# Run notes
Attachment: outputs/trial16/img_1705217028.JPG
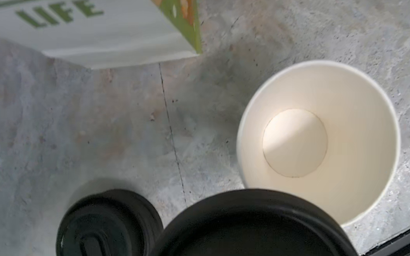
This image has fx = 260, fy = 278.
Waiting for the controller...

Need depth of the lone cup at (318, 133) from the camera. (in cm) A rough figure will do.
23 cm
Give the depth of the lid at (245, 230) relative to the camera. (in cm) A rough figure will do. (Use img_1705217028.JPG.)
8 cm
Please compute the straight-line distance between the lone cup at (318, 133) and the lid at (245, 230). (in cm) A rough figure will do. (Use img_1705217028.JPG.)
18 cm
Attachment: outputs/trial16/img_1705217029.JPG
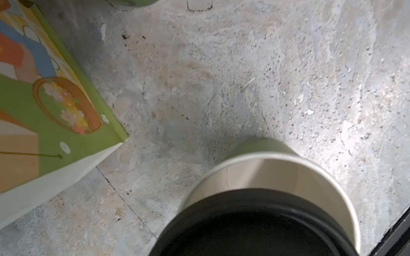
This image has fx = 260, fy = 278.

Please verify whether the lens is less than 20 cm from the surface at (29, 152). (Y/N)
Y
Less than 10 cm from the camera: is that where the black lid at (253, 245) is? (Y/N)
Y
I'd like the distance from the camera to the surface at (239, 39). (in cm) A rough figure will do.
21 cm
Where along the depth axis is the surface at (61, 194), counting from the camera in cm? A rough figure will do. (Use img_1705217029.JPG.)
26 cm
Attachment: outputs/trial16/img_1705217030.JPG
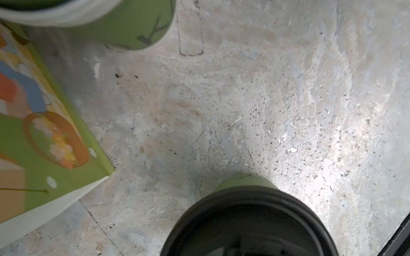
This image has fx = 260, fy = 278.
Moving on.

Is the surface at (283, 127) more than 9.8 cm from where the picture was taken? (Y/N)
Y
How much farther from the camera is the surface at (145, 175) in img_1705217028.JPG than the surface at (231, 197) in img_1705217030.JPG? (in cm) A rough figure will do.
17 cm
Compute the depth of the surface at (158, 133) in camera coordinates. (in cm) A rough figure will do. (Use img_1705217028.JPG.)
27 cm
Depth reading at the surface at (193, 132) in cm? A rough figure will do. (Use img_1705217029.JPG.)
23 cm
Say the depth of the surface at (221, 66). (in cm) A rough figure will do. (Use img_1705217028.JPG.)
26 cm
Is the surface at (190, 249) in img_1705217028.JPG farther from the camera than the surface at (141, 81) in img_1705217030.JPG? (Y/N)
N
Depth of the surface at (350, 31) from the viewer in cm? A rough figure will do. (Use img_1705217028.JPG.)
23 cm
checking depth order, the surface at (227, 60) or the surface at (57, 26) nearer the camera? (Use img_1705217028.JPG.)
the surface at (57, 26)
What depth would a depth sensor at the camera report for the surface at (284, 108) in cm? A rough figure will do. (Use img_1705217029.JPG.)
21 cm
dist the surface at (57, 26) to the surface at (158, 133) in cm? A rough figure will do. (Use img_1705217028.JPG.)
12 cm
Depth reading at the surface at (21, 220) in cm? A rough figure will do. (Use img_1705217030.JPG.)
15 cm
